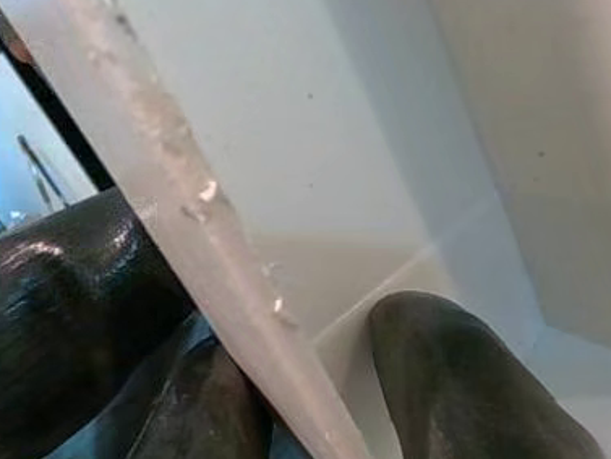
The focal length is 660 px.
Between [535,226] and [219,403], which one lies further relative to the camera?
[535,226]

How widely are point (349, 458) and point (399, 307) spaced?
0.99 inches

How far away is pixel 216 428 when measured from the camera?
0.065 meters

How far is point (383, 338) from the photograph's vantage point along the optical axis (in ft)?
0.287

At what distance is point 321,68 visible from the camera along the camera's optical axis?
10.9cm

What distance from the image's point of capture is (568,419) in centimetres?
6.5

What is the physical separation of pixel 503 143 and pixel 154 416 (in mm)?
85

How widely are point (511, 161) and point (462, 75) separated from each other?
1.8 centimetres

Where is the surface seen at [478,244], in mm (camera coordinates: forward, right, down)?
(128, 33, 3)

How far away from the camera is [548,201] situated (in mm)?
126

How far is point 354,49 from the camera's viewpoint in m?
0.113

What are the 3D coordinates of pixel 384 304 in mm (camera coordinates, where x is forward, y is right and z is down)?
(94, 11, 11)

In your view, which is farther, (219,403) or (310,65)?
(310,65)

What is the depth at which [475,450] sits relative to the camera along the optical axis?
0.203 feet

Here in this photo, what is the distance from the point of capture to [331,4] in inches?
4.37

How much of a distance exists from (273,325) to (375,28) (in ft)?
0.230

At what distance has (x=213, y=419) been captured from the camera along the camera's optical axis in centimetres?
6.7

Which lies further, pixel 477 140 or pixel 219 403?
pixel 477 140

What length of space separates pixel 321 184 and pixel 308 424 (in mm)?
48

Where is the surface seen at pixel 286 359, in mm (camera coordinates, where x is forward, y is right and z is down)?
(64, -2, 13)
